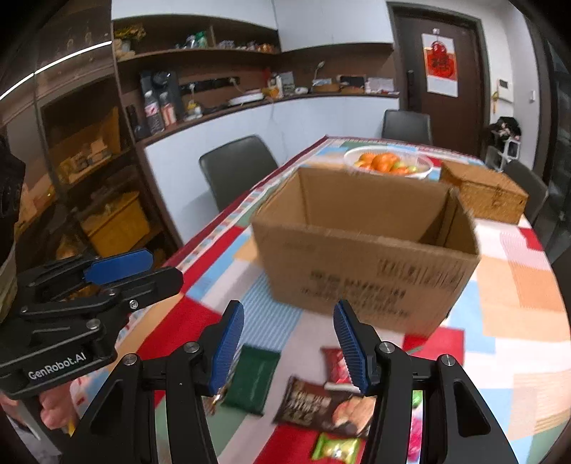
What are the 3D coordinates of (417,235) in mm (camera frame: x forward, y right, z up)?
(295, 197, 16)

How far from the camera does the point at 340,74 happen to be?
161.5 cm

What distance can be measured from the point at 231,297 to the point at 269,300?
0.066 m

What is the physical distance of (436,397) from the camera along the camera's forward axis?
0.050 meters

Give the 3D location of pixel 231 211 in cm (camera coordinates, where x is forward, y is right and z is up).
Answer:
(55.2, -14.9, 8.8)

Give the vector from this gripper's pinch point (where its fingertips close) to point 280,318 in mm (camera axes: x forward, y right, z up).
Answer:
(168, -12, -66)

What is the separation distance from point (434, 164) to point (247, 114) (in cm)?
111.4

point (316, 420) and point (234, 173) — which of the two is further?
point (234, 173)

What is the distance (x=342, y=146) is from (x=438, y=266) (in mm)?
913

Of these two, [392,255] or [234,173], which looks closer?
[392,255]

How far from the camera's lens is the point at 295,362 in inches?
9.58

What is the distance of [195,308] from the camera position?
12.94 inches

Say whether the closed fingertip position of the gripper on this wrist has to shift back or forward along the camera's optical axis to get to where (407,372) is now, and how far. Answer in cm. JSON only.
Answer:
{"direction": "back", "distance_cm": 7.0}

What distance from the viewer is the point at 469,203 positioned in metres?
0.383

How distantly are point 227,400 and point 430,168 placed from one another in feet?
2.135

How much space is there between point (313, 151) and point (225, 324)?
935 millimetres

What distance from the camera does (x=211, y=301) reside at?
33.7 cm

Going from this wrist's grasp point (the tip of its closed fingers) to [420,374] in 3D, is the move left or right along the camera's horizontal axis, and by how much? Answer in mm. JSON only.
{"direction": "right", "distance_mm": 49}

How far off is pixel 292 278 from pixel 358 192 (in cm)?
15.6

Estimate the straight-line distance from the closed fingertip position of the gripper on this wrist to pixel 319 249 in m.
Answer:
0.086

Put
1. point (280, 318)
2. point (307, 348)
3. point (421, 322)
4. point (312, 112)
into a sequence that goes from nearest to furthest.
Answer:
1. point (421, 322)
2. point (307, 348)
3. point (280, 318)
4. point (312, 112)

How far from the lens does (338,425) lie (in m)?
0.163

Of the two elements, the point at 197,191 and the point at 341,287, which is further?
the point at 197,191

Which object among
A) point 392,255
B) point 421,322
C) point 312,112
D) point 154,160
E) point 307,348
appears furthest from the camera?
point 312,112

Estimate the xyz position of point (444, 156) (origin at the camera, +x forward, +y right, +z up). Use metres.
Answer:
(0.754, 0.705, 0.408)

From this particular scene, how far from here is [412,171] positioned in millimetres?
515

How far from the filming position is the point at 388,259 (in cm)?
17.5
